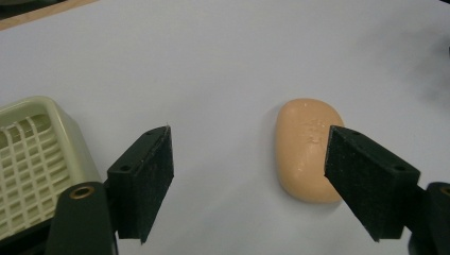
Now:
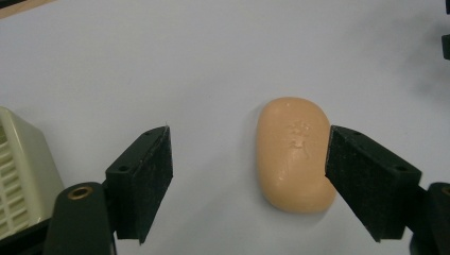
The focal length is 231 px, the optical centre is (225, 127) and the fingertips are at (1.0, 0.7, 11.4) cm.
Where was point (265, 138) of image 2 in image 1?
[284, 134]
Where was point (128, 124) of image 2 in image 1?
[153, 118]
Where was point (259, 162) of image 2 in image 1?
[278, 155]
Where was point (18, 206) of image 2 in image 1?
[62, 185]
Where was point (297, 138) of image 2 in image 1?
[314, 135]
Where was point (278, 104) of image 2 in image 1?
[296, 104]
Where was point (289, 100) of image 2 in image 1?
[306, 101]
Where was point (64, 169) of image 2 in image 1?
[96, 155]
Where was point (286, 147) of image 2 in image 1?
[304, 142]
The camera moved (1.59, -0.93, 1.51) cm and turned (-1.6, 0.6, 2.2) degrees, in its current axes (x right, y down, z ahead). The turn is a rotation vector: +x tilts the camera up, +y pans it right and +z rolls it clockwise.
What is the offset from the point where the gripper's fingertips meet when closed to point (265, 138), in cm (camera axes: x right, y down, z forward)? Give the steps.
Same point in image 1: (284, 134)
Lens distortion: small
Corrected for the turn = (284, 134) rotated by (1.6, -0.6, -2.2) degrees = (282, 125)
Shift in x = 282 - 265 = 17 px
Pixels from centre = 282 - 225 = 57 px
Depth = (focal length * move right - pixels from centre * move ahead) / shift = (231 * 1.59 - 57 * 1.51) / 17 = (367.29 - 86.07) / 17 = 281.22 / 17 = 16.5 cm
Right of the camera = (x - centre x) * depth / focal length = (265 - 225) * 16.5 / 231 = 2.9 cm
Down from the camera = (y - centre y) * depth / focal length = (138 - 127) * 16.5 / 231 = 0.8 cm
Offset = (right, down, depth) - fingertips = (2.9, 0.8, 16.5) - (1.0, 0.7, 11.4) = (1.9, 0.1, 5.1) cm
Is that point where the fingertips would close? no
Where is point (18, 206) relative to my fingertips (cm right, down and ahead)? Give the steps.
Same point in image 1: (62, 185)
Lens distortion: small
Corrected for the turn = (62, 185) rotated by (1.6, -0.6, -2.2) degrees = (62, 185)
Shift in x = 62 - 18 = 44 px
Pixels from centre = 62 - 225 = -163 px
Depth = (focal length * move right - pixels from centre * move ahead) / shift = (231 * 1.59 - (-163) * 1.51) / 44 = (367.29 - (-246.13)) / 44 = 613.42 / 44 = 13.9 cm
Right of the camera = (x - centre x) * depth / focal length = (18 - 225) * 13.9 / 231 = -12.5 cm
Down from the camera = (y - centre y) * depth / focal length = (206 - 127) * 13.9 / 231 = 4.8 cm
Offset = (right, down, depth) - fingertips = (-12.5, 4.8, 13.9) - (1.0, 0.7, 11.4) = (-13.5, 4.1, 2.5) cm
Is that point where the fingertips would close? no
